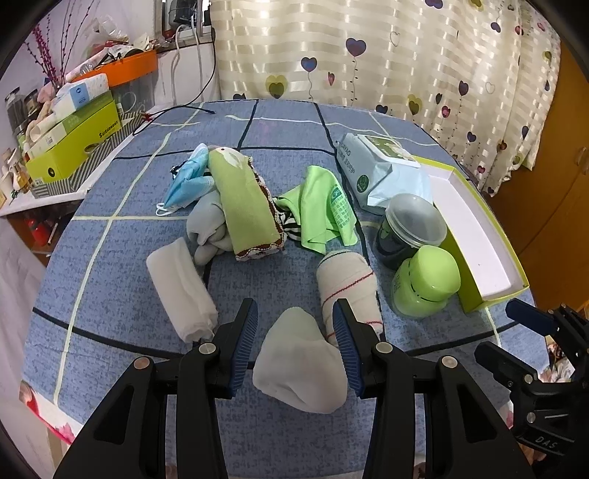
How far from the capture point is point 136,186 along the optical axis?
27.8 cm

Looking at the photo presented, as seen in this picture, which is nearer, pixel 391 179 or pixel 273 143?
pixel 391 179

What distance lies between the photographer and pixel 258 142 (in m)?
0.367

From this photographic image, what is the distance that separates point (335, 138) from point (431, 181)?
0.205 metres

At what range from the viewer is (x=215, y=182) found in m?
0.196

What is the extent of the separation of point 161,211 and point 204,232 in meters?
0.110

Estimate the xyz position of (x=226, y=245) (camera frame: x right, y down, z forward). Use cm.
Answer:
(-6.2, -0.1, 20.4)

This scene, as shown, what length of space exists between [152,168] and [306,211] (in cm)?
27.9

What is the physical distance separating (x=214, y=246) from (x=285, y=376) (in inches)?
5.40

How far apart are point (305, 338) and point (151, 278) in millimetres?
164

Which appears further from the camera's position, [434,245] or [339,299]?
[434,245]

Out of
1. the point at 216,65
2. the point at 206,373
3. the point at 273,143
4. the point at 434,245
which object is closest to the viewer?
the point at 206,373

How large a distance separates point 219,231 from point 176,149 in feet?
0.858

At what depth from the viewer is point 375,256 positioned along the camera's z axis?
23.9 centimetres

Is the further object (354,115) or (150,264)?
(354,115)

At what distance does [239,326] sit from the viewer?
92mm

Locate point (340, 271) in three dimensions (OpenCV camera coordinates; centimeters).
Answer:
(3.8, 1.9, 17.7)

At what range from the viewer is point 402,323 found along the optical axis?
19.4 centimetres

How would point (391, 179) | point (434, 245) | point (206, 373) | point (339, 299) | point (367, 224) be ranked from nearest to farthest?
point (206, 373)
point (339, 299)
point (434, 245)
point (391, 179)
point (367, 224)

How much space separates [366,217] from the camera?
0.894ft

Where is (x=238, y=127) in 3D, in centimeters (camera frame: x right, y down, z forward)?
(-10.9, -24.3, 40.4)

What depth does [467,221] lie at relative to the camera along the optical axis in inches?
11.92

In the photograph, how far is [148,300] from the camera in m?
0.182
